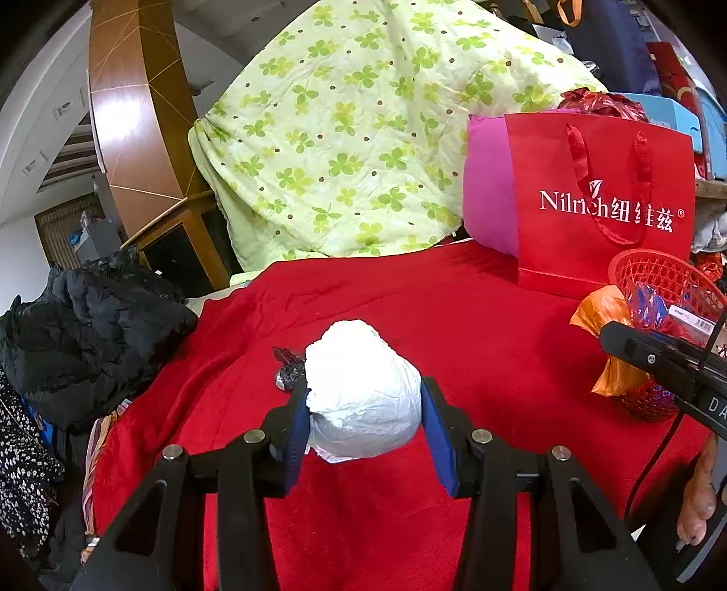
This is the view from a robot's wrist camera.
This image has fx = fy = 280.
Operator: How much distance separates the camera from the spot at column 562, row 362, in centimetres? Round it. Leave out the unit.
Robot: 32
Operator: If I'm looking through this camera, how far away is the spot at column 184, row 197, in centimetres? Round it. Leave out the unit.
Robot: 82
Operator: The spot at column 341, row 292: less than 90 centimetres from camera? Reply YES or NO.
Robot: YES
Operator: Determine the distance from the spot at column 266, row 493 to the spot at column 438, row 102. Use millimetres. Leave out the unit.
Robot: 958
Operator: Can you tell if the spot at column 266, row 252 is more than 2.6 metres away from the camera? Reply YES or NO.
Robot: NO
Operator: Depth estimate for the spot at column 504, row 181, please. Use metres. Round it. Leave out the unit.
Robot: 0.52
